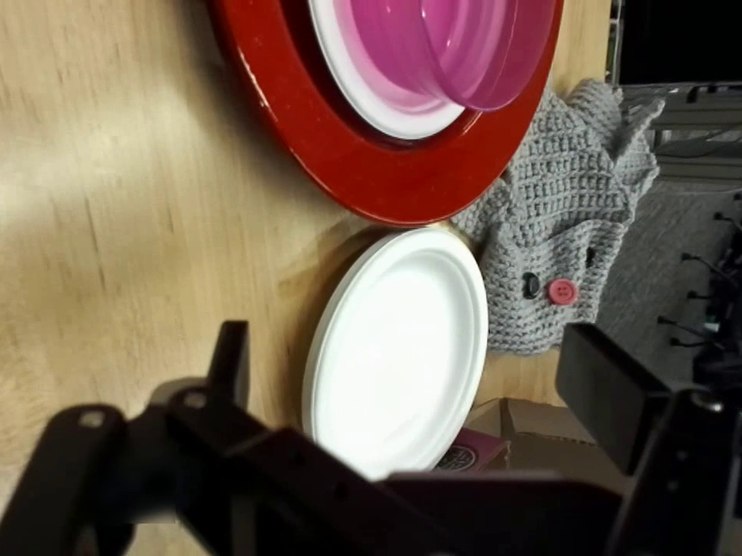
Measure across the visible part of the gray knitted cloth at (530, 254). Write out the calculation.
Actual size ≈ 19.2 cm
Endpoints: (490, 349), (604, 82)
Size in the image = √((604 - 490)² + (349 - 82)²) = 290 px
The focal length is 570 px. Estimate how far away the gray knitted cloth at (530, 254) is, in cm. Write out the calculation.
Depth = focal length · actual size / size in the image = 570 · 19.2 / 290 = 37.7 cm
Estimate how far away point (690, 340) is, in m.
3.153
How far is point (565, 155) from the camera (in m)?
0.366
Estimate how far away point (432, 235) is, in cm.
29.6
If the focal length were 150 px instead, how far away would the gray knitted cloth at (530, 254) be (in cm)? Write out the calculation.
Depth = focal length · actual size / size in the image = 150 · 19.2 / 290 = 9.9 cm
